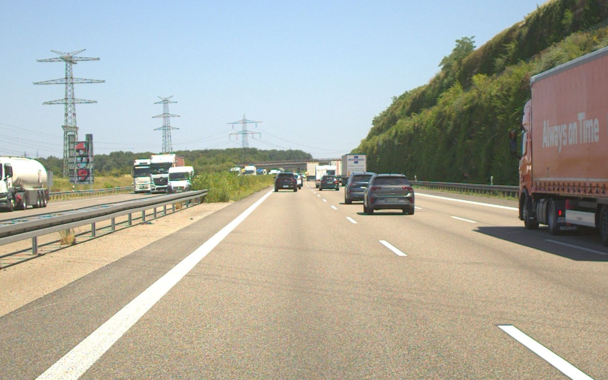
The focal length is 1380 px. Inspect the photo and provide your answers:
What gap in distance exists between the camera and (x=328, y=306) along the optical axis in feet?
51.6

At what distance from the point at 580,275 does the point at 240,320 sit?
7.87m

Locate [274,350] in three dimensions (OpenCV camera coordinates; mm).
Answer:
(-254, 1370, 11832)

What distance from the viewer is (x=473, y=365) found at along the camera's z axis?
1100 cm

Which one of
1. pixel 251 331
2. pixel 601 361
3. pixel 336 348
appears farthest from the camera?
pixel 251 331

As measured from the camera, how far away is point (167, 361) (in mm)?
11193

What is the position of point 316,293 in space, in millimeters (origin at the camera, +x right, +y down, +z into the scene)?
(162, 1309, 17499)

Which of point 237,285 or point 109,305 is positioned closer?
point 109,305

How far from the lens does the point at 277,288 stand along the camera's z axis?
18.1 m

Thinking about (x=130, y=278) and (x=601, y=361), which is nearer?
(x=601, y=361)

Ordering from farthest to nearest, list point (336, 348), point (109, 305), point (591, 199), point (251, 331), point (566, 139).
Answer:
point (566, 139) → point (591, 199) → point (109, 305) → point (251, 331) → point (336, 348)

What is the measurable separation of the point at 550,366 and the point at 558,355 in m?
0.63

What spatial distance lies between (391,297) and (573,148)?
54.4 ft

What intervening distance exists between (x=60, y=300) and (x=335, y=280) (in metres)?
4.65

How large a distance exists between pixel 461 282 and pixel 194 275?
4010 mm

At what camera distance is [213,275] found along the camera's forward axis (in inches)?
805

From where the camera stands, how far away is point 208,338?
12.8 meters

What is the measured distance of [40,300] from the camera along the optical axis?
53.6 feet

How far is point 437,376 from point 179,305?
5922 millimetres

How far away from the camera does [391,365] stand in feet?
36.0

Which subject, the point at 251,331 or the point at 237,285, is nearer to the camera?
the point at 251,331

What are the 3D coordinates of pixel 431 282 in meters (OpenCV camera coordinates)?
(1.79, 1.28, 19.28)

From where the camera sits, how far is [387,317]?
47.6ft
